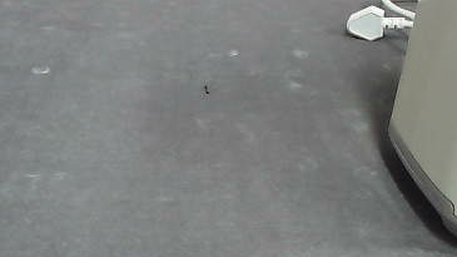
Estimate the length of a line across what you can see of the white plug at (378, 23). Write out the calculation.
Real span: about 3.1 cm
Edge pixels: (372, 6), (383, 35)
Span in pixels = sqrt((383 - 372)^2 + (35 - 6)^2) = 31 px
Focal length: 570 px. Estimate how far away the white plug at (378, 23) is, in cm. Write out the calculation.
Distance = focal length * real span / span in pixels = 570 * 3.1 / 31 = 57.0 cm
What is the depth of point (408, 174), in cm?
38.4
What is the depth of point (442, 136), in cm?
31.2
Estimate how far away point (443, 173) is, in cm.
31.2
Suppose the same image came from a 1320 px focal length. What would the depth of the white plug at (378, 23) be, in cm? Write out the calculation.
Distance = focal length * real span / span in pixels = 1320 * 3.1 / 31 = 132.0 cm
